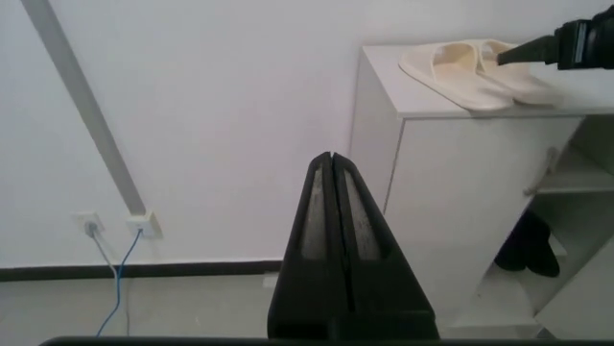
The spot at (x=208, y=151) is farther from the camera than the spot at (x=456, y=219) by 7.2 in.
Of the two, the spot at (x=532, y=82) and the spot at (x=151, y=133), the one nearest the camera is the spot at (x=532, y=82).
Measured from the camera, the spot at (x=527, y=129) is 13.3 in away.
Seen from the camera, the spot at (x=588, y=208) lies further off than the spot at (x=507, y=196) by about 5.3 in.
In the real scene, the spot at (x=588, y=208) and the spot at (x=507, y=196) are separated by 10.6 in, point to point.
